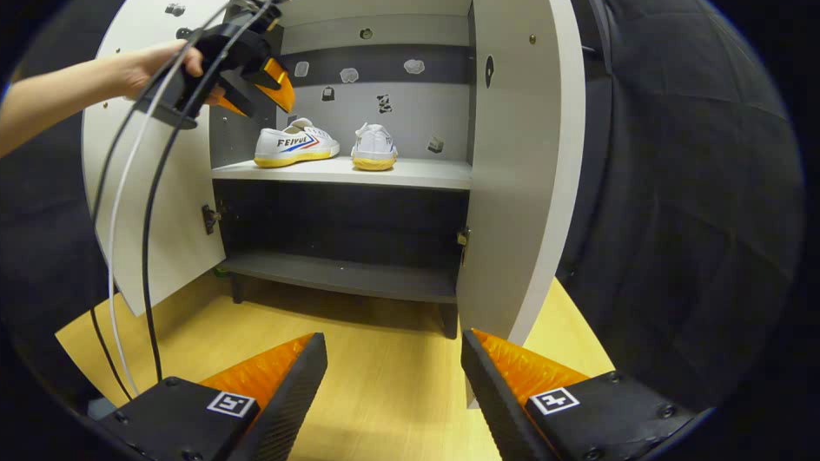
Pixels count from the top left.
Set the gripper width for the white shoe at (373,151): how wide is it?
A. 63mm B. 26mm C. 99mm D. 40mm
A
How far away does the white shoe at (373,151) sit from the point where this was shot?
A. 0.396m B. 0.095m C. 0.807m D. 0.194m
A
